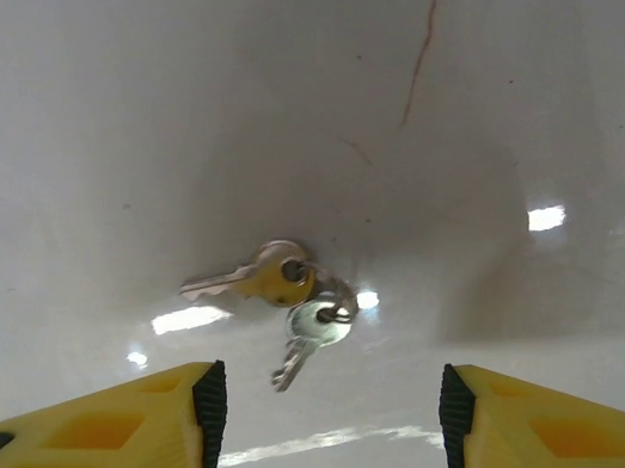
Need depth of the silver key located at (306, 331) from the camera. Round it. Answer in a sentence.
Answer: It's roughly 10 centimeters from the lens.
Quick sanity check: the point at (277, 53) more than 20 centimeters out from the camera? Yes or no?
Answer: No.
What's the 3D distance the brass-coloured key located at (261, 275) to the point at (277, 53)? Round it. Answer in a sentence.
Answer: That's roughly 4 centimeters.
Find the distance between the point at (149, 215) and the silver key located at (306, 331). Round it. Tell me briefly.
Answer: Estimated: 4 centimeters.
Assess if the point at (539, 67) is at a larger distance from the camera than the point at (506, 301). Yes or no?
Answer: No.
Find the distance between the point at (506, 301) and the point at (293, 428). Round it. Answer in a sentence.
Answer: They're about 6 centimeters apart.
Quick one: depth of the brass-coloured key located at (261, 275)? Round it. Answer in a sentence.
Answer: The brass-coloured key located at (261, 275) sits about 10 centimeters away.
